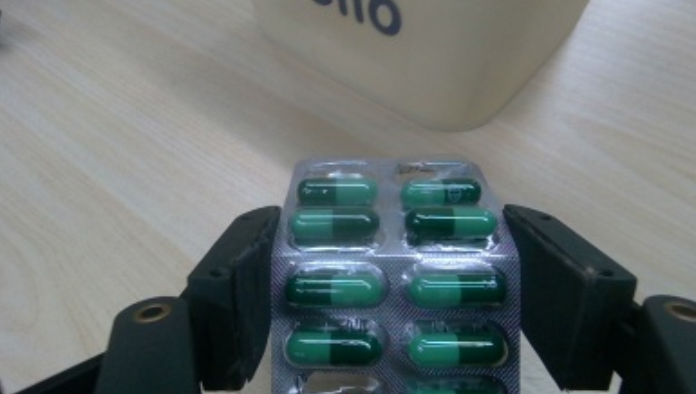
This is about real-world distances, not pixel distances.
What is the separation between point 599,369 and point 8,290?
17.7 centimetres

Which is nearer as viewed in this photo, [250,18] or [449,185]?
[449,185]

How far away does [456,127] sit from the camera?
16.7cm

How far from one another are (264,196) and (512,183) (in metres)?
0.098

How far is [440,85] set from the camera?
0.495 feet

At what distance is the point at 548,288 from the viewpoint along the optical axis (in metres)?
0.076

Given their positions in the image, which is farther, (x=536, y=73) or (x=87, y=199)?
(x=536, y=73)

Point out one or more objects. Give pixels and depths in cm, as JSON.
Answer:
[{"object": "blister pack", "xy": [393, 293], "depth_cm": 7.8}]

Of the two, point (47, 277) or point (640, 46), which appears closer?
point (47, 277)

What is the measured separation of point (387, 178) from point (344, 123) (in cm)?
8.2

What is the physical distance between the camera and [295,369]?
7.7 centimetres

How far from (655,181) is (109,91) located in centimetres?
24.4

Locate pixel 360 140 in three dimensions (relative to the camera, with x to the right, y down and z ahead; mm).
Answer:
(6, -24, 169)

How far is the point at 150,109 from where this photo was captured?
18.2 cm

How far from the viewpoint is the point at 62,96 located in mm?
188

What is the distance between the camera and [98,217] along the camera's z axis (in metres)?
0.151

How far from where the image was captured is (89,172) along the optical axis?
0.536ft

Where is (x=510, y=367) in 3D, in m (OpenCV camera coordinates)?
(0.033, 0.034, 0.077)
